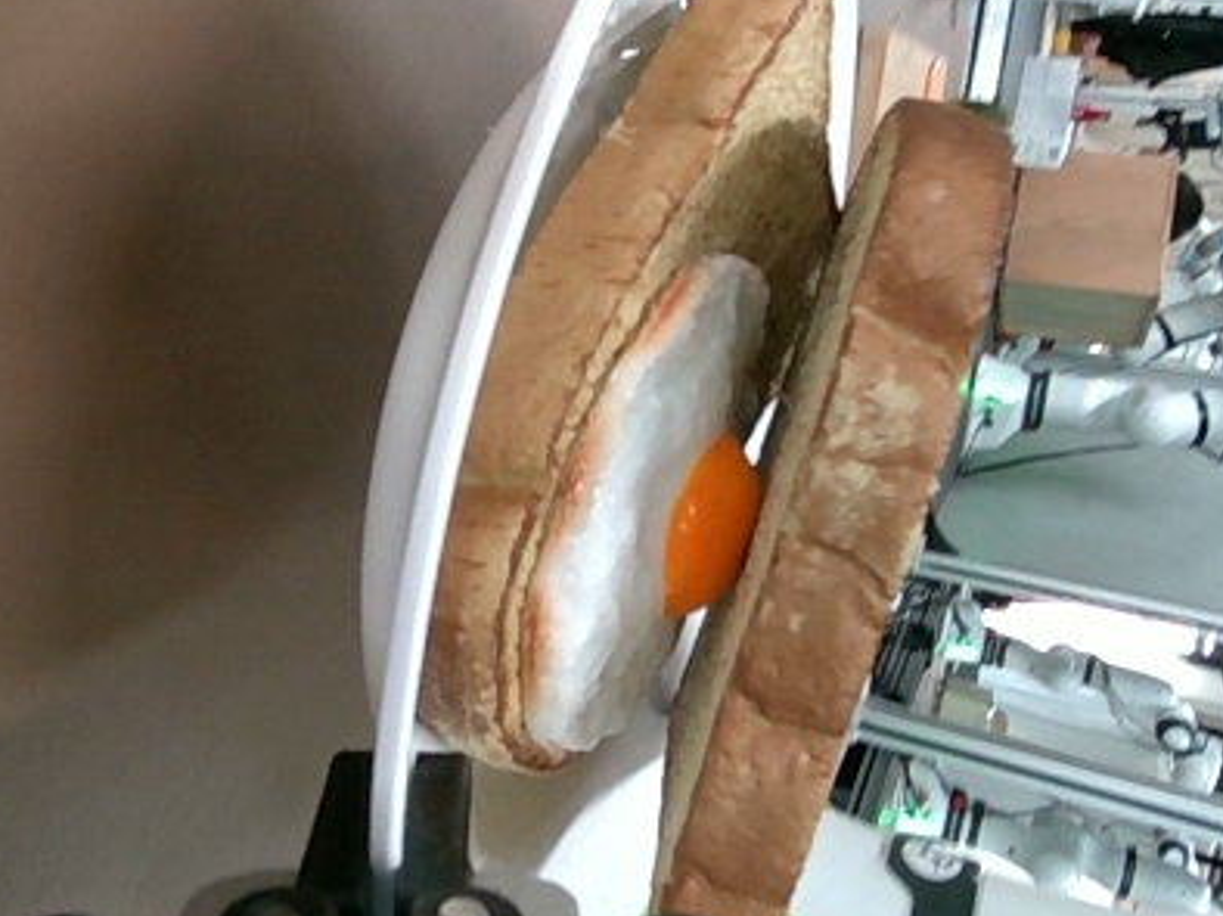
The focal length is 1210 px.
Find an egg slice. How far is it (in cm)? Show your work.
Position in the image: (653, 526)
Edge pixels: (578, 749), (741, 260)
Size in the image = sqrt((741 - 578)**2 + (749 - 260)**2) = 515 px
Physical size ~ 8.8 cm
Distance from the camera = focal length * physical size / size in the image = 1210 * 8.8 / 515 = 20.7 cm
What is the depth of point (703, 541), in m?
0.202
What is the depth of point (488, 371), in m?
0.180
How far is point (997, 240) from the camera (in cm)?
16.8
